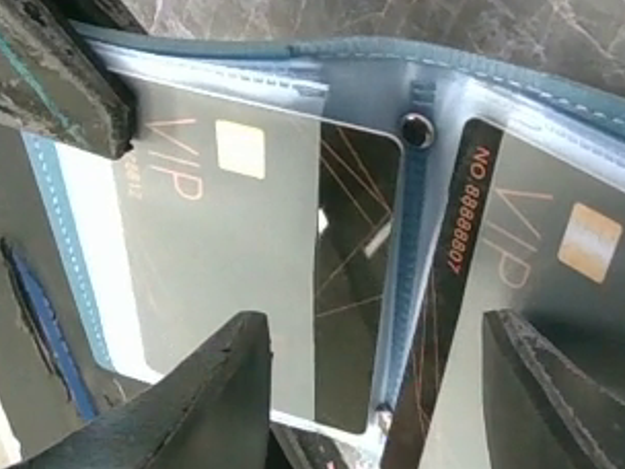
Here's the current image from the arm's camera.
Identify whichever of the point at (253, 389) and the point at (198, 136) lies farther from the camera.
the point at (198, 136)
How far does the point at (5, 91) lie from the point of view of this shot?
0.157 m
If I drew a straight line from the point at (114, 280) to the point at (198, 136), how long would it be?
0.046 m
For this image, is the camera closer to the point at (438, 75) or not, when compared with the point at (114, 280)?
yes
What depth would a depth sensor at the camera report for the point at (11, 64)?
0.151 m
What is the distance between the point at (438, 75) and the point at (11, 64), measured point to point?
0.071 m
